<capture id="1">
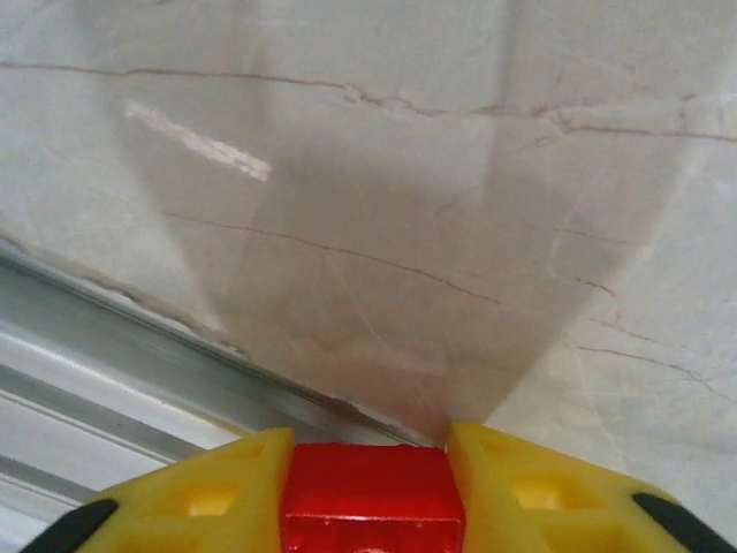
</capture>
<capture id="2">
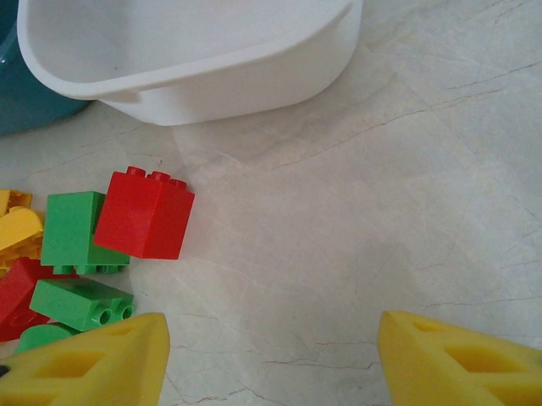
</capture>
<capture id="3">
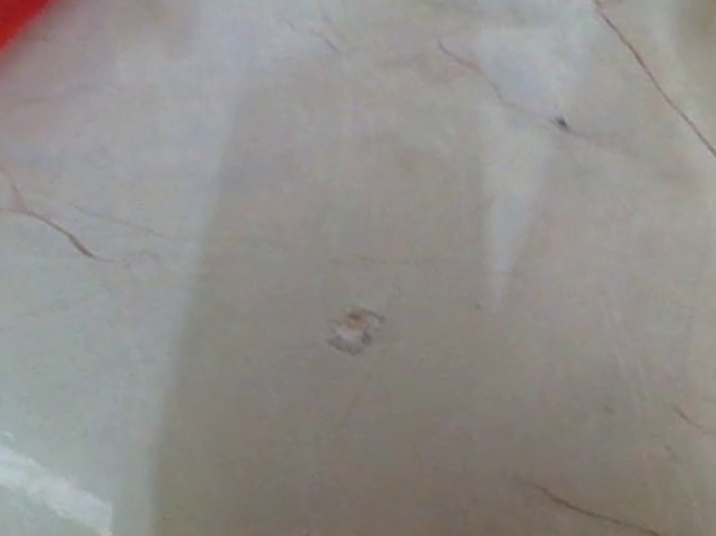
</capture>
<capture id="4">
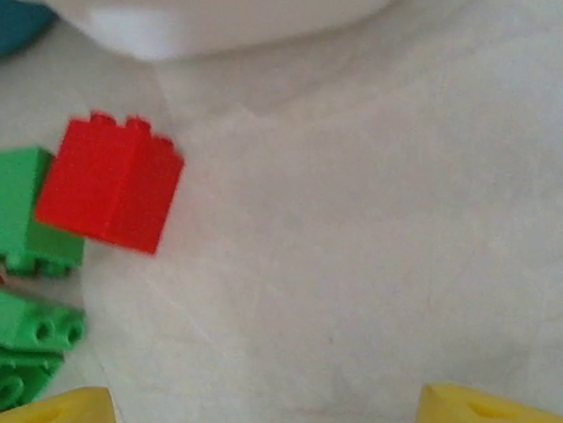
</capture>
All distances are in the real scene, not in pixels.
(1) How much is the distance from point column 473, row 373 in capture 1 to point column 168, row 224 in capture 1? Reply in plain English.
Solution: approx 6.1 cm
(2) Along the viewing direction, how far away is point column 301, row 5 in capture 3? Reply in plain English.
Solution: Depth: 11.5 cm.
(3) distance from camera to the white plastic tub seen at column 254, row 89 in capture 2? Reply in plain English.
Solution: The camera is 14.6 cm from the white plastic tub seen at column 254, row 89 in capture 2.
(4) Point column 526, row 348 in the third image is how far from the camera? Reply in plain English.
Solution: Point column 526, row 348 in the third image sits about 11.5 cm away.
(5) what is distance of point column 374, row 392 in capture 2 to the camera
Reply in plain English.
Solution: Roughly 14.4 cm.
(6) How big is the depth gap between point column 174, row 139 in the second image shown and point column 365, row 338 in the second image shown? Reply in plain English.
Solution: 5.1 cm more distance.
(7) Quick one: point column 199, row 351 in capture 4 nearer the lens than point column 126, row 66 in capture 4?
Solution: Yes.
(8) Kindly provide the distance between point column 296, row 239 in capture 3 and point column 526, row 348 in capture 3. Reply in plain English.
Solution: Around 3.4 cm.
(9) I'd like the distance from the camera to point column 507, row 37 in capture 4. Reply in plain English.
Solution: Somewhere near 17.6 cm.
